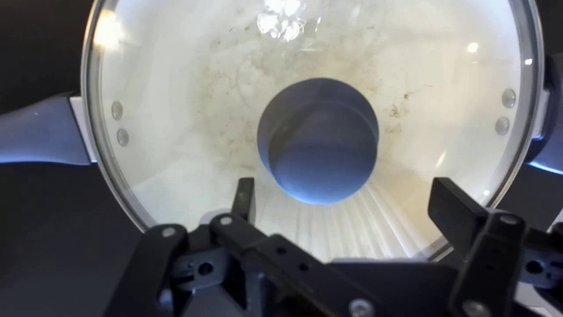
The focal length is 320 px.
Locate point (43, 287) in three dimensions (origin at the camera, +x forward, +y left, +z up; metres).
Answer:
(0.326, 0.242, -0.129)

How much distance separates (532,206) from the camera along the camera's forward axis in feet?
0.979

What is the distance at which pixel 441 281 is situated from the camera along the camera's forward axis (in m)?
0.090

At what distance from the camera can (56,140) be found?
21.0cm

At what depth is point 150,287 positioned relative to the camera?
0.085 meters

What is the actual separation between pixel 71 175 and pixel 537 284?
326mm

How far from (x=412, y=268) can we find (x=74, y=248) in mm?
327

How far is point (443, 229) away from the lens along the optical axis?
149 millimetres

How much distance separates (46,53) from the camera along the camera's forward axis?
0.829 ft

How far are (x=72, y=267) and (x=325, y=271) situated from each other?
0.329 meters

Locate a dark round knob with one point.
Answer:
[323, 153]

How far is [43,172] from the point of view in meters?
0.285

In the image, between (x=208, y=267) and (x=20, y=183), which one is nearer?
(x=208, y=267)

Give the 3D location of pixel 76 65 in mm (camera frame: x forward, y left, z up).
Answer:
(254, 163, 74)

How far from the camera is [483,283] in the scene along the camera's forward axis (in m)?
0.079

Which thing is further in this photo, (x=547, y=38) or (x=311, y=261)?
(x=547, y=38)

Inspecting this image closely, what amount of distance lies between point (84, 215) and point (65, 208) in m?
0.018

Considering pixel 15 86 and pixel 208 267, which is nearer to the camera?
pixel 208 267
